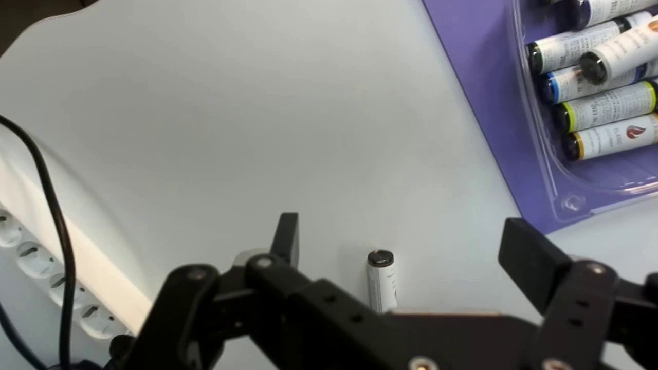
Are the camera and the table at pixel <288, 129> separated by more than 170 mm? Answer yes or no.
Yes.
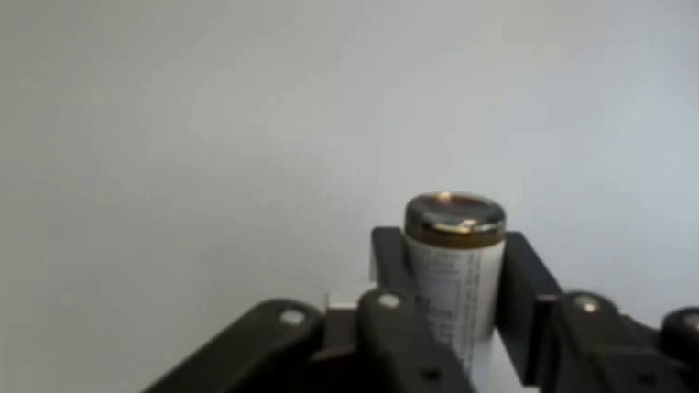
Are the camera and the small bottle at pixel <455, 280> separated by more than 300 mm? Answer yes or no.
No.
